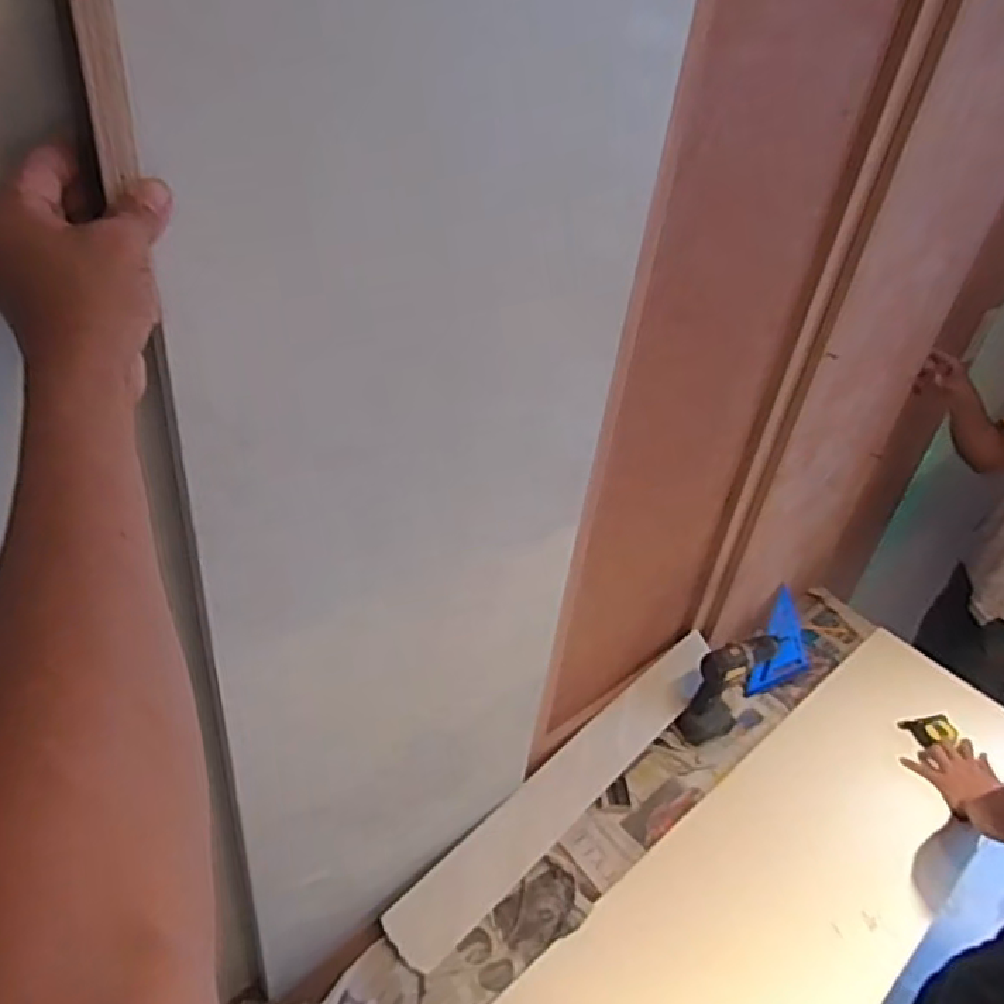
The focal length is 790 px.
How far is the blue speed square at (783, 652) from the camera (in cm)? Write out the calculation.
Endpoints: (785, 585), (747, 697)
Physical size ~ 24.7 cm
Size in pixels = sqrt((785 - 747)**2 + (697 - 585)**2) = 118 px
Depth = focal length * physical size / size in pixels = 790 * 24.7 / 118 = 165.4 cm
